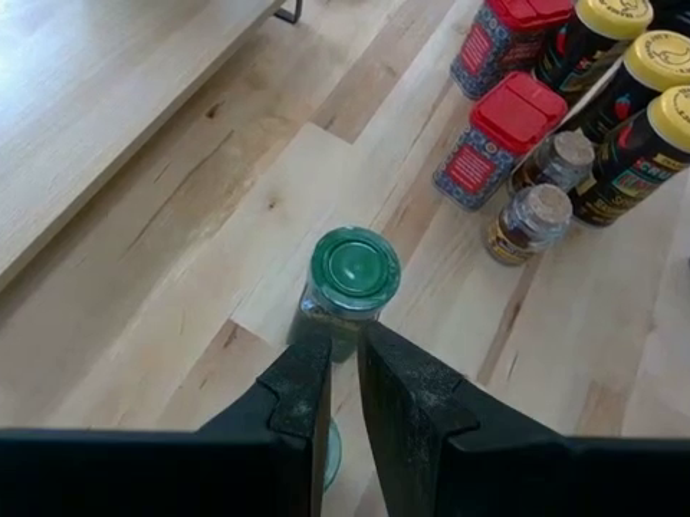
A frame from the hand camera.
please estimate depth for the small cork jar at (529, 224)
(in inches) 12.4
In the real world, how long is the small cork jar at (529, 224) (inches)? 2.5
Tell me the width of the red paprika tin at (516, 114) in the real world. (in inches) 1.7
